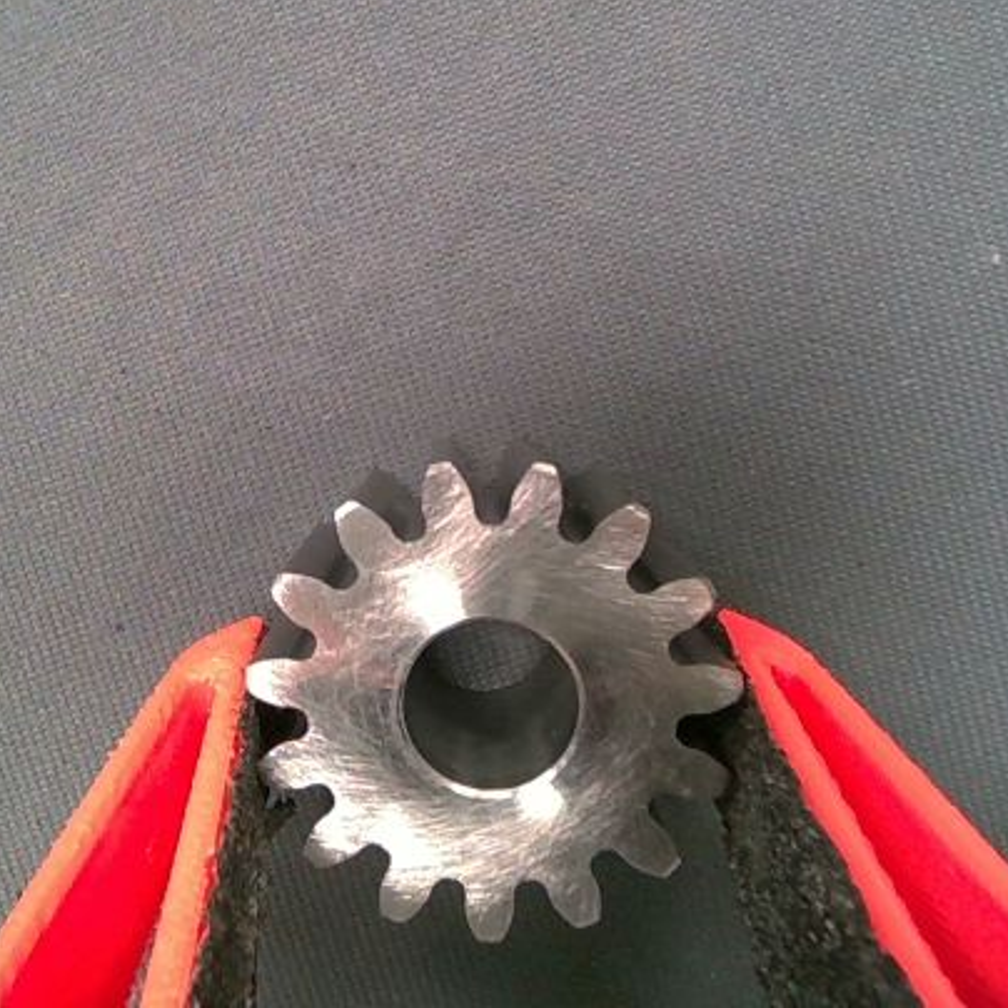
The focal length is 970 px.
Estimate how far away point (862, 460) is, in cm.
10.5
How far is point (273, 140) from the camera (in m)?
0.10
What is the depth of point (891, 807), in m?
0.07
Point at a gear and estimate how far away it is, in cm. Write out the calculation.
Pixel: (495, 789)
Endpoints: (458, 473), (529, 879)
Span in pixels = √((529 - 458)² + (879 - 473)²) = 412 px
Physical span ≈ 3.4 cm
Depth = focal length × physical span / span in pixels = 970 × 3.4 / 412 = 8.0 cm
